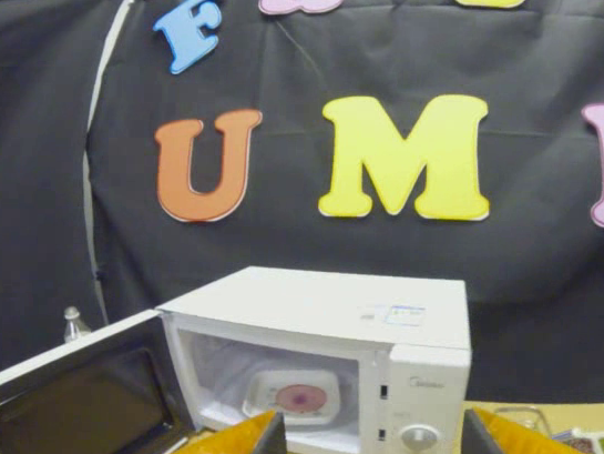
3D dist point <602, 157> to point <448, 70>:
40 cm
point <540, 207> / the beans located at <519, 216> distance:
not in view
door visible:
yes
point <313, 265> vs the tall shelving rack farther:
can't see any tall shelving rack
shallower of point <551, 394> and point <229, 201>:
point <551, 394>
